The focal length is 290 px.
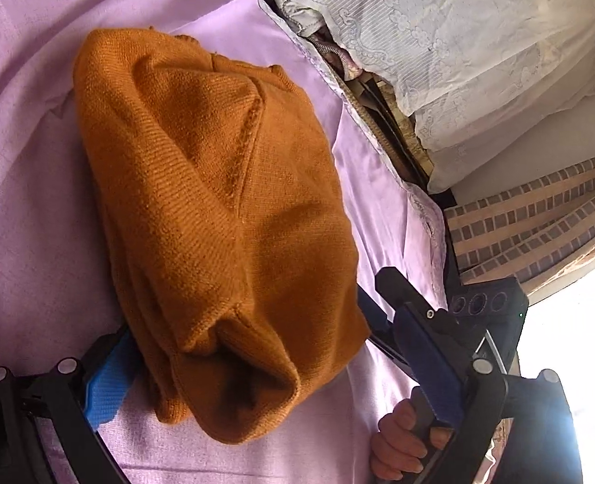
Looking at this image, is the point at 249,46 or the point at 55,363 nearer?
the point at 55,363

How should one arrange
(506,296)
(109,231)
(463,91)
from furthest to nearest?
(463,91)
(506,296)
(109,231)

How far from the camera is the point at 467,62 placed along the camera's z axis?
0.489 metres

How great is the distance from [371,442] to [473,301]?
154 mm

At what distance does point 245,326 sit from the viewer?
0.082 m

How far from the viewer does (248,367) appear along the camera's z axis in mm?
86

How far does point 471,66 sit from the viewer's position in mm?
495

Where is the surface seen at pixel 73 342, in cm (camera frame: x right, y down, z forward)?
(-7.3, 3.5, 6.9)

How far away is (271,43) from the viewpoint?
0.312 metres

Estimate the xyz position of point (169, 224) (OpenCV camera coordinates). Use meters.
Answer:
(-0.034, -0.004, 0.072)

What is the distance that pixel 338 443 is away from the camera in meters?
0.153

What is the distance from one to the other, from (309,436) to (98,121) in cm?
18.1

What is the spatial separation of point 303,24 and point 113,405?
628 millimetres

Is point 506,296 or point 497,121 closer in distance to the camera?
point 506,296

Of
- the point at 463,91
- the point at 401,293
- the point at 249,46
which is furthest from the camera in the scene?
the point at 463,91

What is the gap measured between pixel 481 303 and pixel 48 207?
30.3 centimetres

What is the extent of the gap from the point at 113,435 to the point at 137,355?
3.4 cm

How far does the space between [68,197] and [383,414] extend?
28.1cm

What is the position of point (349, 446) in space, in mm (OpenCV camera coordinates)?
(40, 145, 162)

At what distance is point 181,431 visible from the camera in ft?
0.290

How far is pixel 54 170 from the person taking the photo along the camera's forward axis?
0.076 meters

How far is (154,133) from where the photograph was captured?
0.075 meters

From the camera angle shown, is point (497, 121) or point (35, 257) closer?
point (35, 257)
